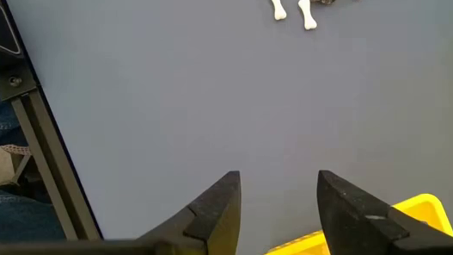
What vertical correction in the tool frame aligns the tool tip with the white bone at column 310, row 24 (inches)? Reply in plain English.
In the gripper frame, the vertical correction needed to align with the white bone at column 310, row 24 is 2.4 inches up.
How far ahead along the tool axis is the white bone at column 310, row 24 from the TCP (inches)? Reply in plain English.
The forward offset of the white bone at column 310, row 24 from the gripper's fingertips along the approach axis is 5.6 inches.
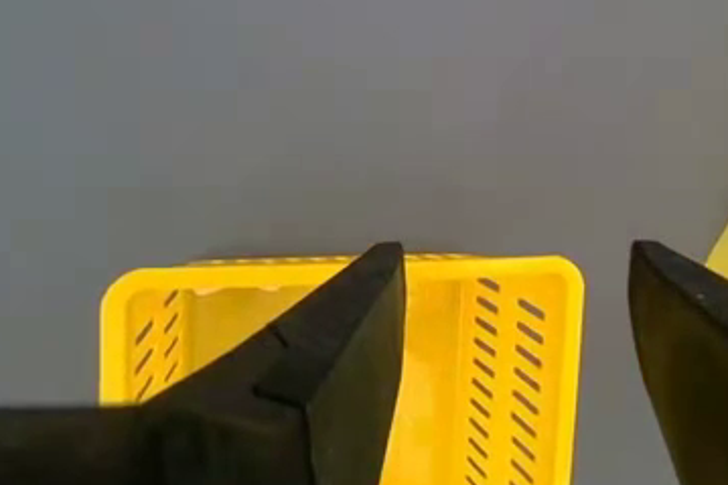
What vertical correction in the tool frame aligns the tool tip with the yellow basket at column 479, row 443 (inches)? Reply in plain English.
In the gripper frame, the vertical correction needed to align with the yellow basket at column 479, row 443 is 4.2 inches down.
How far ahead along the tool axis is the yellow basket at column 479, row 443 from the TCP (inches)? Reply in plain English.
The forward offset of the yellow basket at column 479, row 443 from the gripper's fingertips along the approach axis is 2.8 inches.
